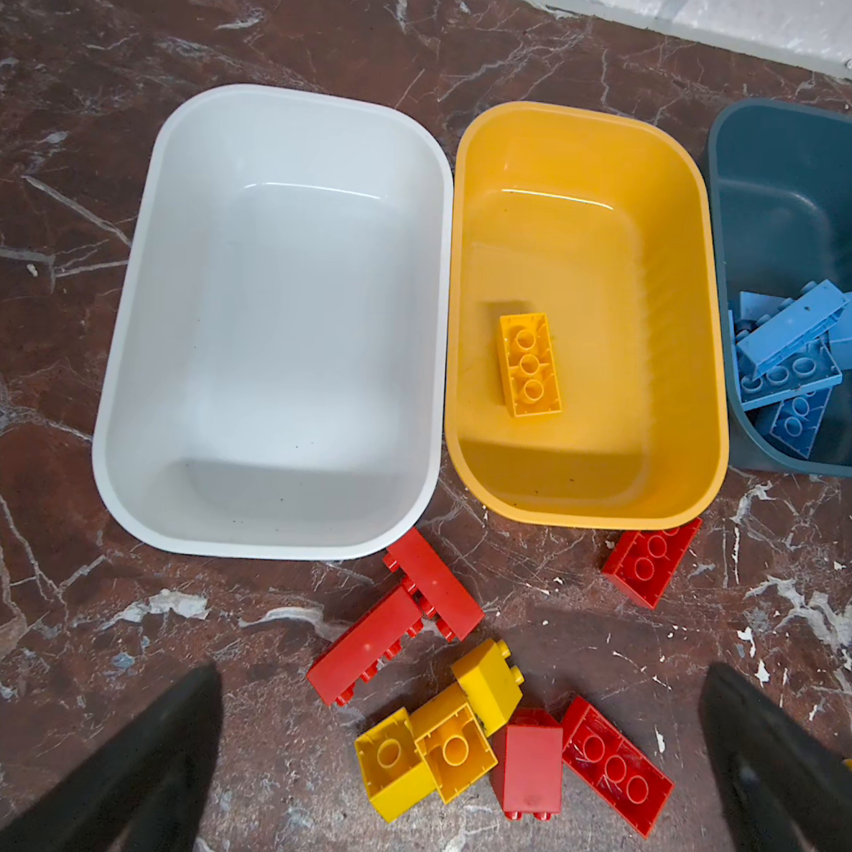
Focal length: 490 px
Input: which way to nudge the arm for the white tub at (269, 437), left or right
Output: Should be left.
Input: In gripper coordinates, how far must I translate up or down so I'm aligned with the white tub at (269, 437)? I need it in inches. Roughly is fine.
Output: It's 2 in down.
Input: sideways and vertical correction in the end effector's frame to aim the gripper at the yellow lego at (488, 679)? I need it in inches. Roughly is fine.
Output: Go 1 in right and 6 in down.
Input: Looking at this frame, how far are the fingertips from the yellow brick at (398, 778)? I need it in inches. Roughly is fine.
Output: About 8 in straight-line.
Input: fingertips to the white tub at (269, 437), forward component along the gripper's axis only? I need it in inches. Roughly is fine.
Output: Still 8 in.
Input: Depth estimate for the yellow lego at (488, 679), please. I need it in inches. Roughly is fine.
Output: 10 in from the camera.
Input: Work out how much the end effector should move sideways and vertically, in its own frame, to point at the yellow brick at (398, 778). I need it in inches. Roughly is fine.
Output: It's 1 in left and 7 in down.
